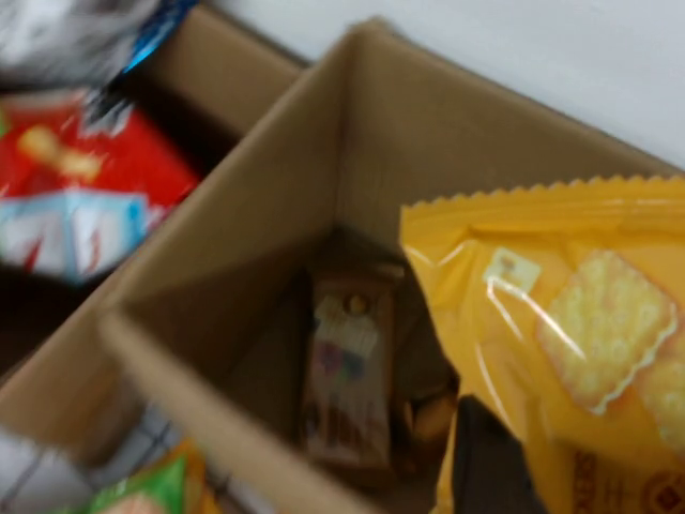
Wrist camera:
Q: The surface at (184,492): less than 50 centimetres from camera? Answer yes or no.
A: Yes.
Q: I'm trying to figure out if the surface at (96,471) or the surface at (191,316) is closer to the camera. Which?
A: The surface at (191,316).
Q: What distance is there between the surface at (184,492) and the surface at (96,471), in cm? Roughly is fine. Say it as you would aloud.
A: Nine centimetres.
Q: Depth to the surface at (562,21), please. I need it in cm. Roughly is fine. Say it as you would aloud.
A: Twenty-five centimetres.
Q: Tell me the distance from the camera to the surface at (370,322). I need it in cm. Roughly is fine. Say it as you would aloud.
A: Forty centimetres.
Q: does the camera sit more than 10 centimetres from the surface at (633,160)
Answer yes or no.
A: Yes.
